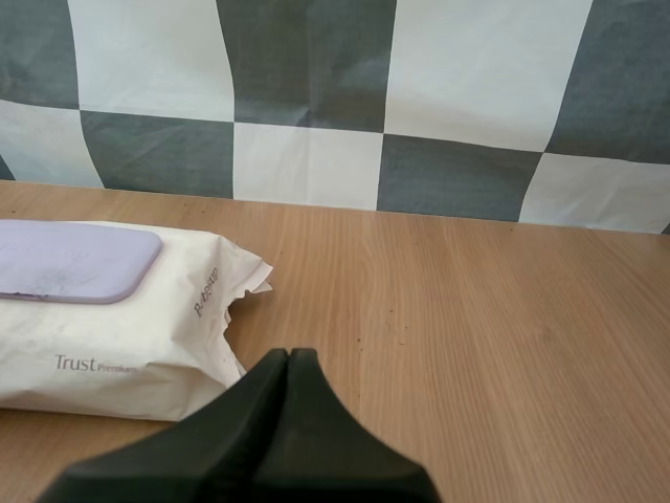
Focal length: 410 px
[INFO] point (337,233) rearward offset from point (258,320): 106mm
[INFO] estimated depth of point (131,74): 400mm
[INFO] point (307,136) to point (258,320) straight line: 212mm
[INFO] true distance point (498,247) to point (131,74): 403mm
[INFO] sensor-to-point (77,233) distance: 246mm
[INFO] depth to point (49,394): 194mm
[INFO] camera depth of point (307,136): 421mm
